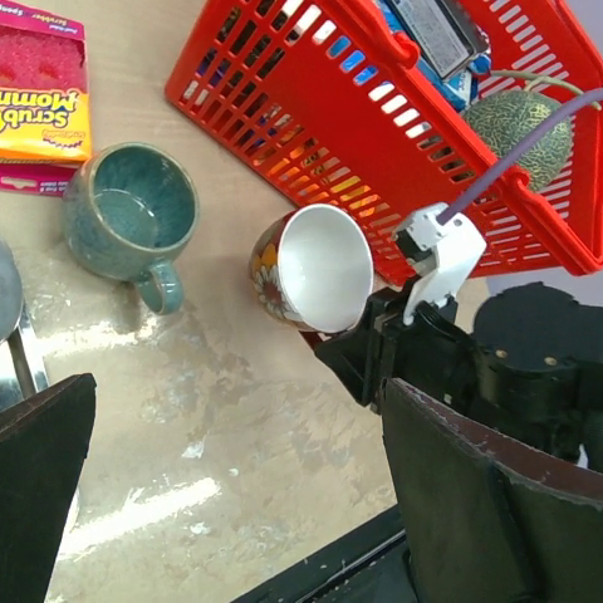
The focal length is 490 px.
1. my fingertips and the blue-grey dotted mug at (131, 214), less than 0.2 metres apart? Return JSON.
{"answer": false}
